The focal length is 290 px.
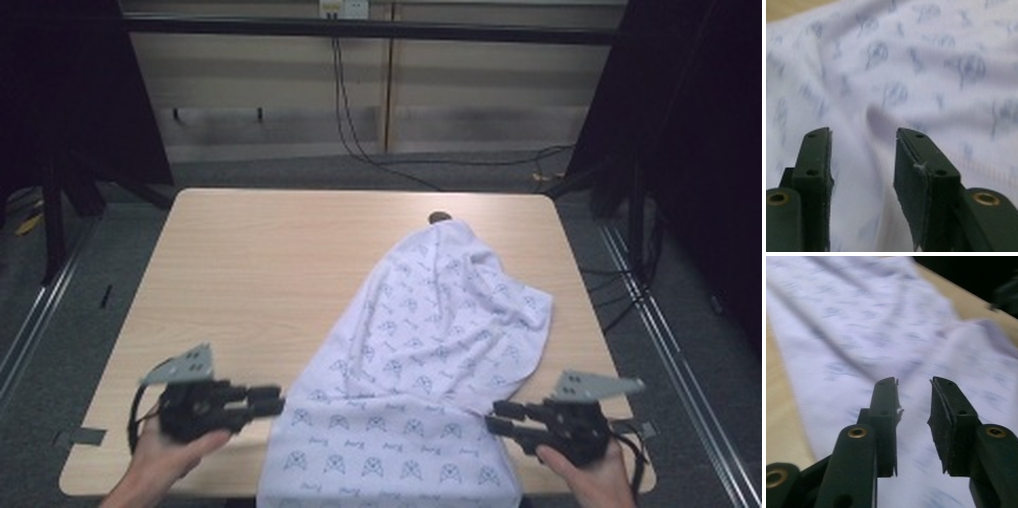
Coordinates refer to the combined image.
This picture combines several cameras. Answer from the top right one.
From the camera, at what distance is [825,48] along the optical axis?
0.29 meters

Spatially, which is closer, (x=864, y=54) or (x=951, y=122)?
(x=951, y=122)

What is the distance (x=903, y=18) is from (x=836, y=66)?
88 millimetres

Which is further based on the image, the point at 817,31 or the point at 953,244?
the point at 817,31

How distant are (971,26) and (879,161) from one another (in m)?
0.16

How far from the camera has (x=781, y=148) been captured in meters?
0.21

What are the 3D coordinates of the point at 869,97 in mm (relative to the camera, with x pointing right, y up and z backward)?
(-19, 23, -238)

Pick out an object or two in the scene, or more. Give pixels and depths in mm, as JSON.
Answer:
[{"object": "cloth", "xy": [956, 59], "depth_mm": 253}]

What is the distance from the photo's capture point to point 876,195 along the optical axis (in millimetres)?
183

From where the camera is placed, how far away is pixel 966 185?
0.601 ft

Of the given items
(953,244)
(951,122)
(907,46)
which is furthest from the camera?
(907,46)

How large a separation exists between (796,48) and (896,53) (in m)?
0.10

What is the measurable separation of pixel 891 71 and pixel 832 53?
0.227 ft

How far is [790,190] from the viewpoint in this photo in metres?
0.07

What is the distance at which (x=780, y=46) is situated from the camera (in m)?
0.29

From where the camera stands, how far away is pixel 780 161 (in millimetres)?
205

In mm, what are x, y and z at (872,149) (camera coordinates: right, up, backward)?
(-14, -16, -202)

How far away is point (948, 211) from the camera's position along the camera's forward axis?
7.7 cm
